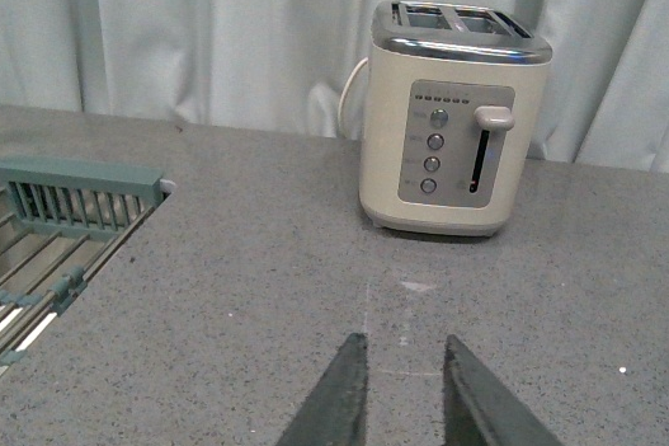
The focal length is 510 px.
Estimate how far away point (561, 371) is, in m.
0.363
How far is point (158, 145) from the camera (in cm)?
67.8
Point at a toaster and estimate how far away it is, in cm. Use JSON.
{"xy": [457, 71], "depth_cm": 40.2}
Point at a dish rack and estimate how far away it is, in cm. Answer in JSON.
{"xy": [37, 236], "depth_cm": 62.4}
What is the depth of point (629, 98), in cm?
62.8
